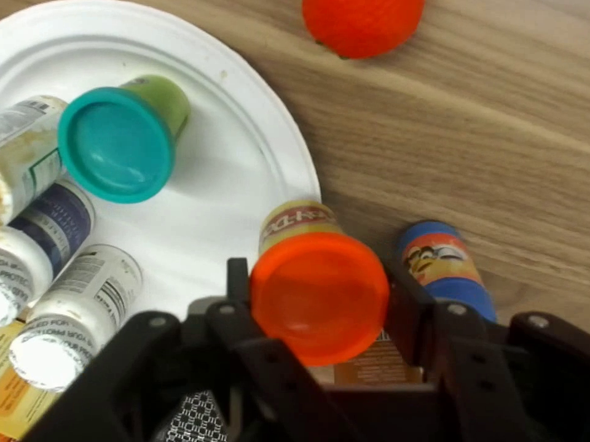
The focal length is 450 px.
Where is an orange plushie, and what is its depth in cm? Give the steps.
Location: (362, 28)
Opposite edges: (308, 29), (415, 29)
Span in the image = 415 - 308 = 107 px
Physical span ~ 4.0 cm
Depth = focal length * physical span / span in the image = 450 * 4.0 / 107 = 16.8 cm
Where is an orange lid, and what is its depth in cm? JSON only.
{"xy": [318, 281], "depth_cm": 15.4}
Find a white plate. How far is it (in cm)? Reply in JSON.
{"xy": [72, 46], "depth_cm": 21.5}
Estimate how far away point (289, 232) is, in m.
0.16
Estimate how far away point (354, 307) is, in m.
0.15
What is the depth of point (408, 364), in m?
0.14
